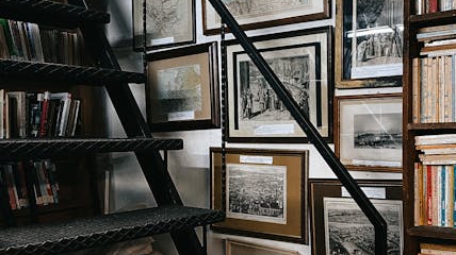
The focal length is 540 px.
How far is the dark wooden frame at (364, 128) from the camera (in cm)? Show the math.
Edges: (370, 95), (370, 172)
Actual size ≈ 28.7 cm
Apparent size = 172 - 95 = 77 px
Depth = focal length · actual size / apparent size = 540 · 28.7 / 77 = 201.3 cm
